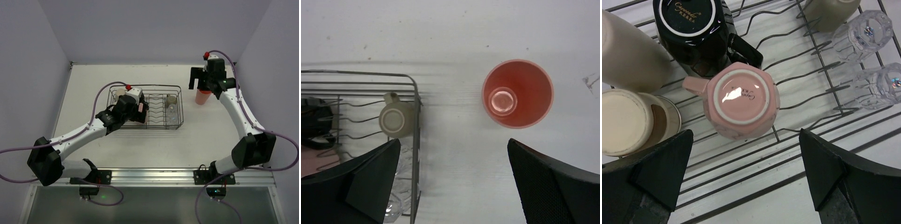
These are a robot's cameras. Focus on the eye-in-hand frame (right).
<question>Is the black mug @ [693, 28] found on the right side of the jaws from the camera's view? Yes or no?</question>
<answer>No</answer>
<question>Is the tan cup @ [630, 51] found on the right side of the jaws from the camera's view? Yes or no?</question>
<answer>No</answer>
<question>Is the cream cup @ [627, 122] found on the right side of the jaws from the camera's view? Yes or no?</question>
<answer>No</answer>
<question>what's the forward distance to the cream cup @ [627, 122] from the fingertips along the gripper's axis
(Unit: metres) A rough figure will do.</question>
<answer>Approx. 0.03 m</answer>
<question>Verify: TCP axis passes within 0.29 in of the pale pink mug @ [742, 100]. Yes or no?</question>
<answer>No</answer>
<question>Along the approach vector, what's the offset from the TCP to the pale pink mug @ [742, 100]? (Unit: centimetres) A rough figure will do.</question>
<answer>Approx. 3 cm</answer>
